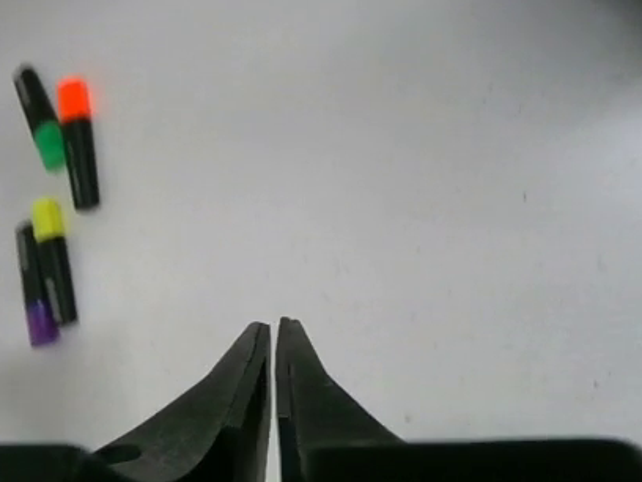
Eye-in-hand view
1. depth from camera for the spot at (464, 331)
about 32 centimeters
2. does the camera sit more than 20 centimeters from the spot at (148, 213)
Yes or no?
yes
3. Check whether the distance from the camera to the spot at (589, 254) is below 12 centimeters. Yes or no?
no
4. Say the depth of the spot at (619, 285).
about 28 centimeters
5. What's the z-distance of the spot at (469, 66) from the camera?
about 33 centimeters
